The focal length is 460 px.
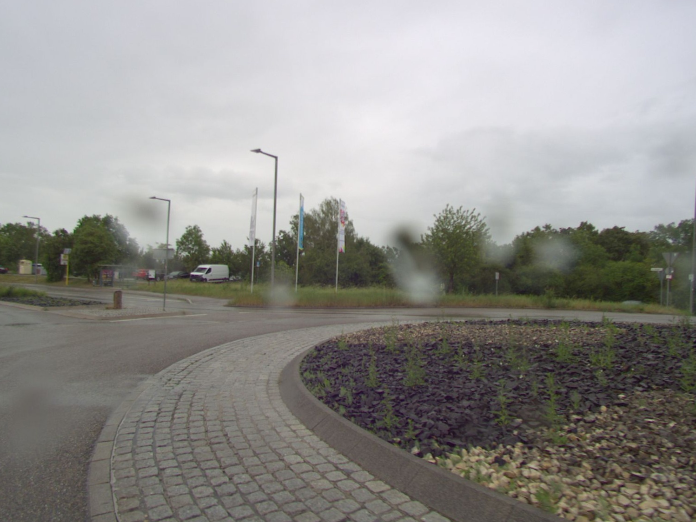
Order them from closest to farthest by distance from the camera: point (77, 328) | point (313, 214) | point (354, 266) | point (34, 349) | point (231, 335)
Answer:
point (34, 349), point (231, 335), point (77, 328), point (354, 266), point (313, 214)

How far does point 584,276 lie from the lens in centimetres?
5669

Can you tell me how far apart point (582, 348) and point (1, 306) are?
93.0 feet

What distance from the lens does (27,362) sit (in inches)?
322

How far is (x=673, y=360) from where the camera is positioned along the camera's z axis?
641 cm

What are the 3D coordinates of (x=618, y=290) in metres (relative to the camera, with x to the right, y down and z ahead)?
(30.60, 3.21, 54.02)

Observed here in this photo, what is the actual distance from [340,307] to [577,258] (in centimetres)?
4553

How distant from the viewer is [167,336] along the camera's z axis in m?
11.8

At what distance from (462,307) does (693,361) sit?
20.1 metres

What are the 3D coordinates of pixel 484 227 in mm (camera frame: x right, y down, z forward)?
(9904, -2348, 34321)

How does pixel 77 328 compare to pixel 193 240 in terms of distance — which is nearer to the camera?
pixel 77 328

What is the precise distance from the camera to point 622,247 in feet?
238

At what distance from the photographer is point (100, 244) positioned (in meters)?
53.0

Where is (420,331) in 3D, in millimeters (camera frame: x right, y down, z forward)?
(1719, 1638, 11204)

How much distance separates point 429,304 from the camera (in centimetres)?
2553

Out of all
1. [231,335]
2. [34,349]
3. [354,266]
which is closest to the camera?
[34,349]

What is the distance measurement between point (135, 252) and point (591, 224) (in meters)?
74.4

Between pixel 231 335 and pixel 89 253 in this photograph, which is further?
pixel 89 253

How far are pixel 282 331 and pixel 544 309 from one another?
55.7ft

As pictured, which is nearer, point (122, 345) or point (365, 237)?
point (122, 345)

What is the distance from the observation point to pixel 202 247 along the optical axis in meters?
60.1

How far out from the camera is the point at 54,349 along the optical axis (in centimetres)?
985

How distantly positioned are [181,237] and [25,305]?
1473 inches
